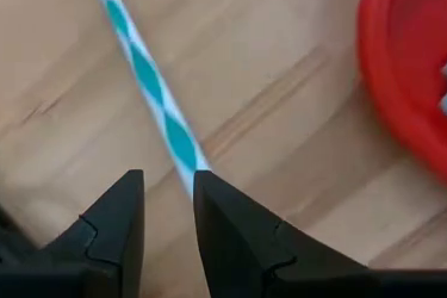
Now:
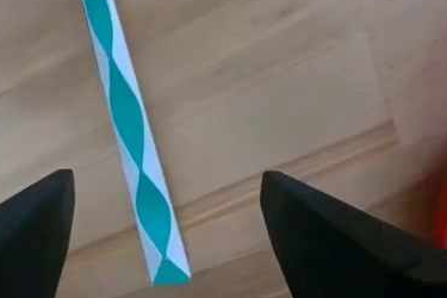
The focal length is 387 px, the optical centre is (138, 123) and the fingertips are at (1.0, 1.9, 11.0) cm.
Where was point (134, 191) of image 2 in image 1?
[165, 131]
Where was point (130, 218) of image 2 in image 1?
[169, 159]
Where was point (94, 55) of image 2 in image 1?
[120, 47]
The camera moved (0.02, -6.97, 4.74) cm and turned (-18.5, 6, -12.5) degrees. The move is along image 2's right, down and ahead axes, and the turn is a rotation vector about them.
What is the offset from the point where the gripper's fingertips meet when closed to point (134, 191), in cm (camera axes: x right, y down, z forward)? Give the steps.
In image 1: (165, 131)
Lens distortion: small
Without the rotation = (165, 131) rotated by (18.5, -6, 12.5) degrees = (136, 5)
Disparity in y = 5 - 191 = -186 px
Pixels from centre = 5 - 123 = -118 px
Depth = (focal length * move down - pixels from centre * move ahead) / disparity = (387 * (-6.97) - (-118) * 4.74) / (-186) = (-2697.39 - (-559.32)) / (-186) = -2138.07 / (-186) = 11.5 cm
Right of the camera = (x - centre x) * depth / focal length = (134 - 138) * 11.5 / 387 = -0.1 cm
Down from the camera = (y - centre y) * depth / focal length = (191 - 123) * 11.5 / 387 = 2.0 cm
From the fingertips = (right, down, depth) - fingertips = (-0.1, 2.0, 11.5) - (1.0, 1.9, 11.0) = (-1.1, 0.1, 0.5) cm
Between the fingers? yes
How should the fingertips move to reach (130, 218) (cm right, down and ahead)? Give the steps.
In image 1: (169, 159)
Lens distortion: small
Without the rotation = (169, 159) rotated by (18.5, -6, 12.5) degrees = (134, 35)
Disparity in y = 35 - 218 = -183 px
Pixels from centre = 35 - 123 = -88 px
Depth = (focal length * move down - pixels from centre * move ahead) / disparity = (387 * (-6.97) - (-88) * 4.74) / (-183) = (-2697.39 - (-417.12)) / (-183) = -2280.27 / (-183) = 12.5 cm
Right of the camera = (x - centre x) * depth / focal length = (130 - 138) * 12.5 / 387 = -0.3 cm
Down from the camera = (y - centre y) * depth / focal length = (218 - 123) * 12.5 / 387 = 3.1 cm
From the fingertips = (right, down, depth) - fingertips = (-0.3, 3.1, 12.5) - (1.0, 1.9, 11.0) = (-1.3, 1.2, 1.5) cm
Between the fingers? maybe
